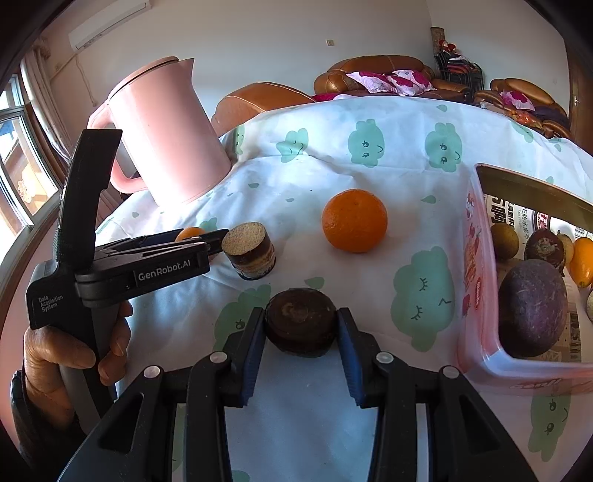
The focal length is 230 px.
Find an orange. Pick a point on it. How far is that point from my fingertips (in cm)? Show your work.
Where the fingertips would meet: pixel (300, 318), depth ≈ 12.9 cm
Orange: pixel (355, 216), depth ≈ 14.2 cm
Ahead = object depth − fingertip depth = 14.2 − 12.9 = 1.3 cm
Right of the fingertips ≈ 3.5 cm
Down from the fingertips ≈ -6.1 cm
Straight-line distance = √(ahead² + right² + down²) = √(1.3² + 3.5² + (-6.1)²) = 7.2 cm
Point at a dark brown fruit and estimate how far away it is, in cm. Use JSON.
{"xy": [299, 322], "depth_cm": 10.7}
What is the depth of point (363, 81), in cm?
168.8
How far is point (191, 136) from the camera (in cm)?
25.2
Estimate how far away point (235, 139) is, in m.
0.335
